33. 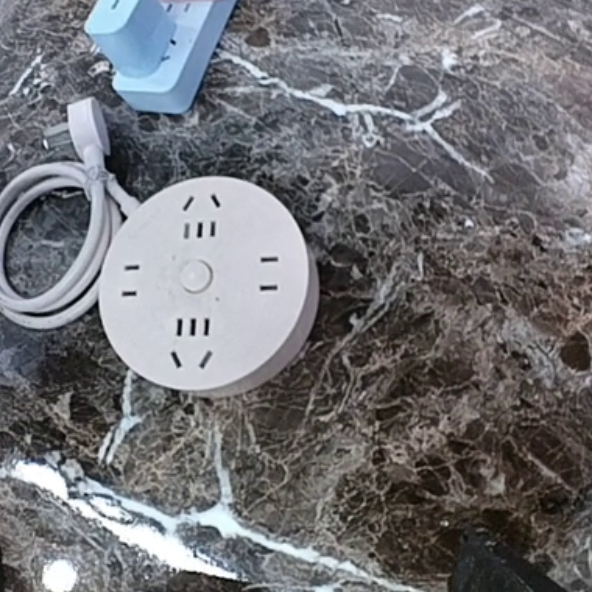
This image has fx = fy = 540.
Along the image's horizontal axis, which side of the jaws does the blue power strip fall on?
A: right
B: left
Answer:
B
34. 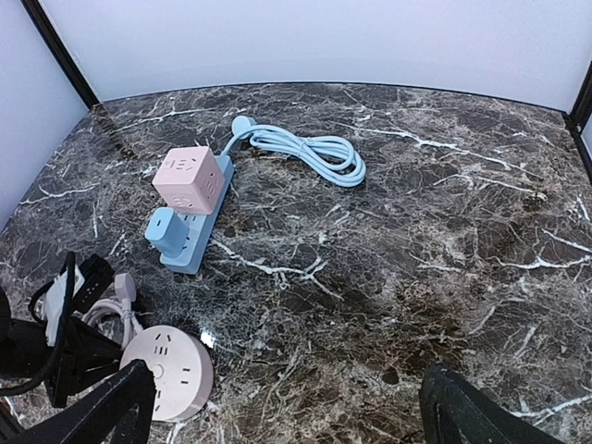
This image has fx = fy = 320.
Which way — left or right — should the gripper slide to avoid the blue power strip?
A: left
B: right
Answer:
B
